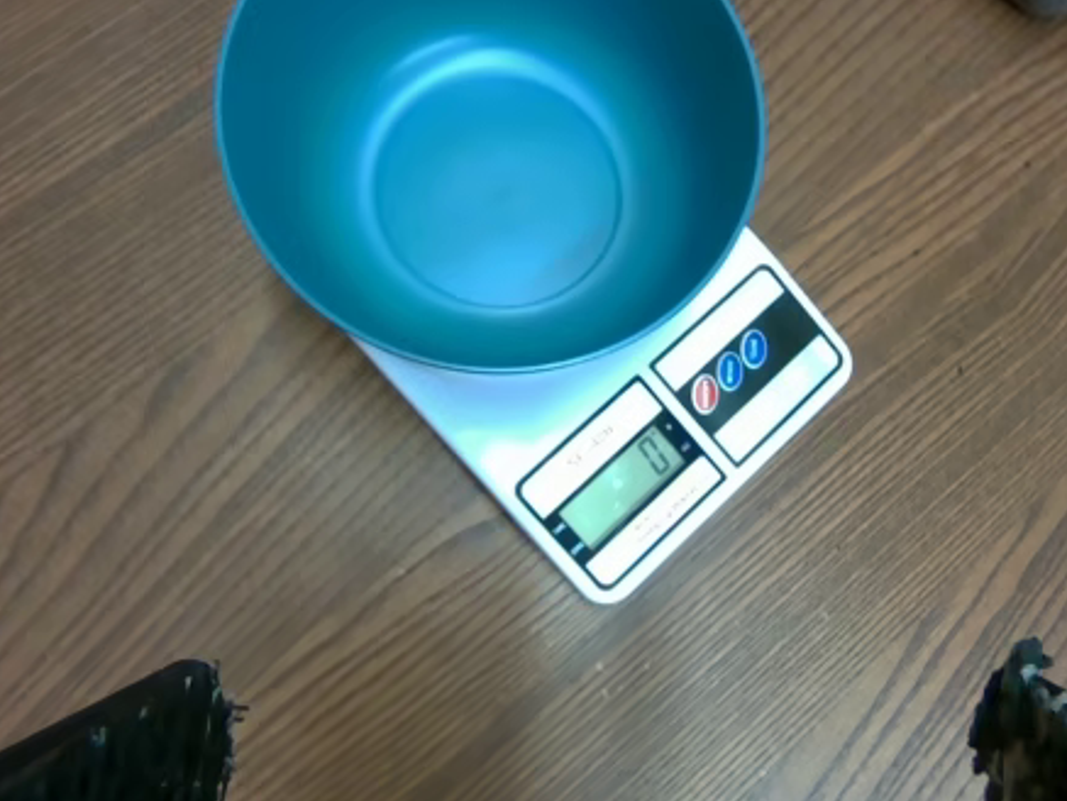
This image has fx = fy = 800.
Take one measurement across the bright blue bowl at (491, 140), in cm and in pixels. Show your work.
Actual size ≈ 16.0 cm
Edges: (230, 178), (760, 178)
Size in the image = 760 - 230 = 530 px
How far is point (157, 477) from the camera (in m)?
0.31
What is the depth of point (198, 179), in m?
0.33
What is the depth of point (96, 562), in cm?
30.1
